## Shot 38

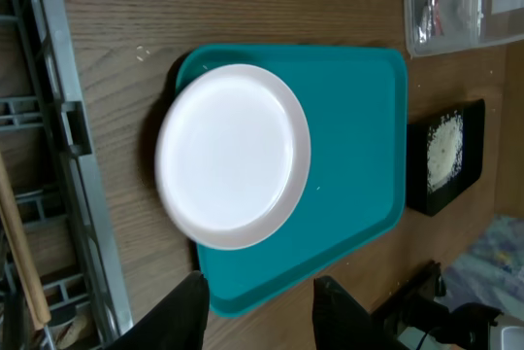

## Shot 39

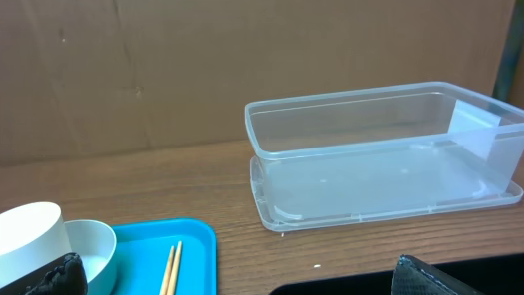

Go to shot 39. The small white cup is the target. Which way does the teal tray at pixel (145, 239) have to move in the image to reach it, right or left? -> left
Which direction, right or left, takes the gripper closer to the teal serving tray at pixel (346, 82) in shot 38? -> right
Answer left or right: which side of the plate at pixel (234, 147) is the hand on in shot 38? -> right
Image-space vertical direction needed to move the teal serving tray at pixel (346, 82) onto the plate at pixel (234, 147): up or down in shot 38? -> down
